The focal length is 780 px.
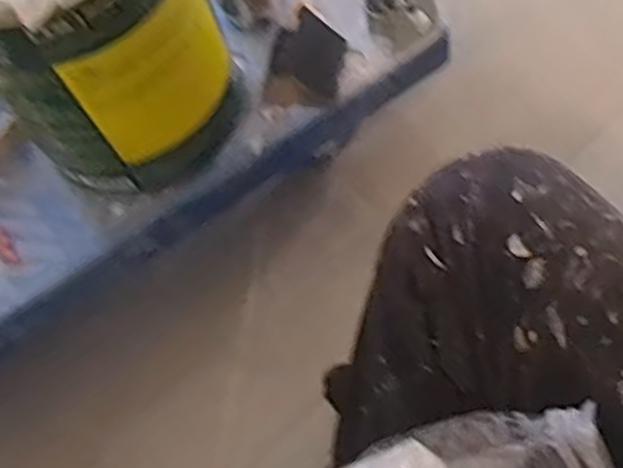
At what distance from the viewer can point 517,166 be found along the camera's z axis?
46.2 centimetres

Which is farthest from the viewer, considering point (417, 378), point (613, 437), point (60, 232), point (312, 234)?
point (312, 234)

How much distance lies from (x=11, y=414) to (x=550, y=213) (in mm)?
517

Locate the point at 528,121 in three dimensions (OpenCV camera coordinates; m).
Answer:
(0.220, -0.114, 0.763)

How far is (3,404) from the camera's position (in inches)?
28.69

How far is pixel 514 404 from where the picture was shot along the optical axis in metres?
0.445

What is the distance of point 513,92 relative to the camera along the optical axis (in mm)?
769

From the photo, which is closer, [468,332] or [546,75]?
[468,332]

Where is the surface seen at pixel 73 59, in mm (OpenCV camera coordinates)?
(-134, -100, 460)

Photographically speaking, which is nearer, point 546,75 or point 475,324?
point 475,324

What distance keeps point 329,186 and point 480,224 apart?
291 mm

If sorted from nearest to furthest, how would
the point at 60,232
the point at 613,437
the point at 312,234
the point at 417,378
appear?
the point at 613,437, the point at 417,378, the point at 60,232, the point at 312,234

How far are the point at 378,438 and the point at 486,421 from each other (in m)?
0.091

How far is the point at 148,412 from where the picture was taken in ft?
2.480

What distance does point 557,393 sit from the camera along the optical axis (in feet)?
1.444

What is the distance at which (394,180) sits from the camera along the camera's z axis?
74.7 centimetres

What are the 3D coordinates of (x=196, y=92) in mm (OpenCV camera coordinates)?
(-81, -102, 567)

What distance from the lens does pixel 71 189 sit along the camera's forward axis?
0.622 m

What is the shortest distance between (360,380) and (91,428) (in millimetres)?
329

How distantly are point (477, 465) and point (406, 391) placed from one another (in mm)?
62

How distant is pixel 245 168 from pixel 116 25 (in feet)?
0.609

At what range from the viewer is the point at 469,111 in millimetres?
769

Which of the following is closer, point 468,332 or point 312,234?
point 468,332
